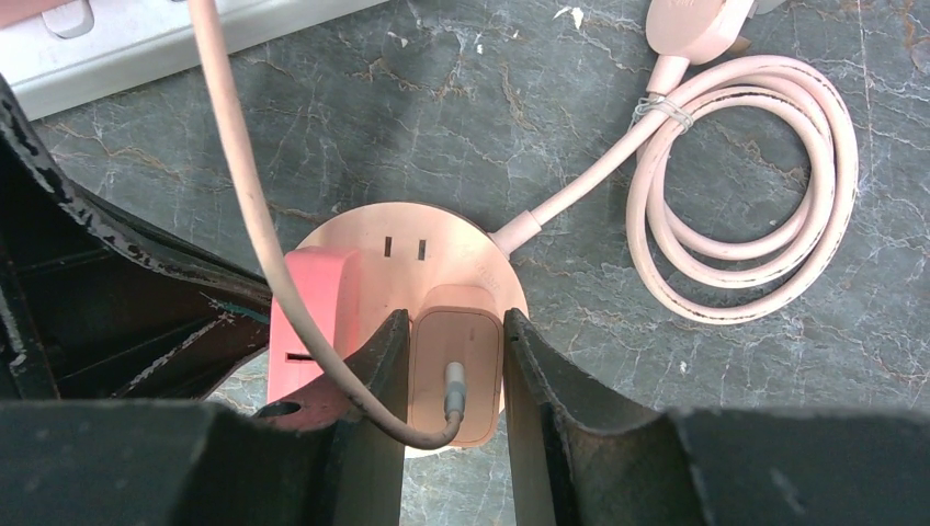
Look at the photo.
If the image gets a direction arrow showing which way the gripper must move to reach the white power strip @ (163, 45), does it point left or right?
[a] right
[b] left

b

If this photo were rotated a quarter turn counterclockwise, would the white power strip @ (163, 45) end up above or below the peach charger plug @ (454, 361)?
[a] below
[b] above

a

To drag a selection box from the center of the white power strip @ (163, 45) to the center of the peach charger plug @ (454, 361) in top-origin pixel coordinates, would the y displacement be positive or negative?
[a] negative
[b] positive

b

